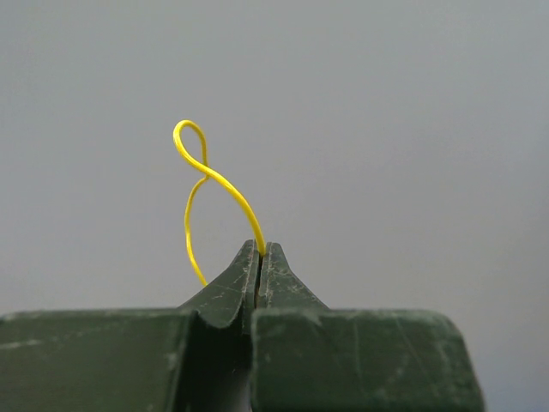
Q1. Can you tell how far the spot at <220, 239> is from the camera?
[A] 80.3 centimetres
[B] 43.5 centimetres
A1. [B] 43.5 centimetres

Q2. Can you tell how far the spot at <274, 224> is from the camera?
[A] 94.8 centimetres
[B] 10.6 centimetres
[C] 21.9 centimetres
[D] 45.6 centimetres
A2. [D] 45.6 centimetres

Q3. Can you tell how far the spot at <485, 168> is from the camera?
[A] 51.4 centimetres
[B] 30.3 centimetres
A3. [A] 51.4 centimetres

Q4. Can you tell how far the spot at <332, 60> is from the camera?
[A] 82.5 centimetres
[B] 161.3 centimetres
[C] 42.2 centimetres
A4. [C] 42.2 centimetres

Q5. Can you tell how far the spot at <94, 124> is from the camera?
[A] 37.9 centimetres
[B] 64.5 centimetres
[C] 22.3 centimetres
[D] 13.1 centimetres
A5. [A] 37.9 centimetres

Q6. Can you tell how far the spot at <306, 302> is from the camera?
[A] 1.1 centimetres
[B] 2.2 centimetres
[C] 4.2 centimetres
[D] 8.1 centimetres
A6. [D] 8.1 centimetres

